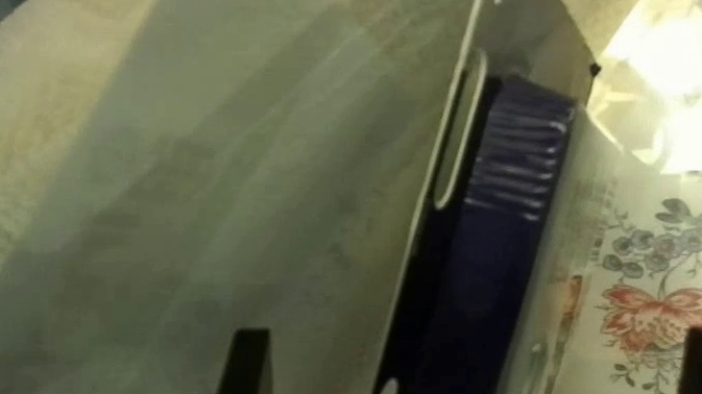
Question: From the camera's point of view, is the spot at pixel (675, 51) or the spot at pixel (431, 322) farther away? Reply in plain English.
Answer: Farther: the spot at pixel (675, 51)

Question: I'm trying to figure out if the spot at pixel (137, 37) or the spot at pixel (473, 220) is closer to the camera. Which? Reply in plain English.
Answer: The nearer one is the spot at pixel (137, 37).

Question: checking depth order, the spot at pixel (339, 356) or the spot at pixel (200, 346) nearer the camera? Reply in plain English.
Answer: The spot at pixel (200, 346) is the nearer one.

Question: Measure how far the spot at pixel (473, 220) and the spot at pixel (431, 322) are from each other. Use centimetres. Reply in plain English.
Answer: About 2.3 centimetres apart.

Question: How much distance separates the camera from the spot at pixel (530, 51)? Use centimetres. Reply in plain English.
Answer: Approximately 18.7 centimetres.

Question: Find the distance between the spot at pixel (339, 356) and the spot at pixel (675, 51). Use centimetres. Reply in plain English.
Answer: Roughly 15.3 centimetres in a straight line.

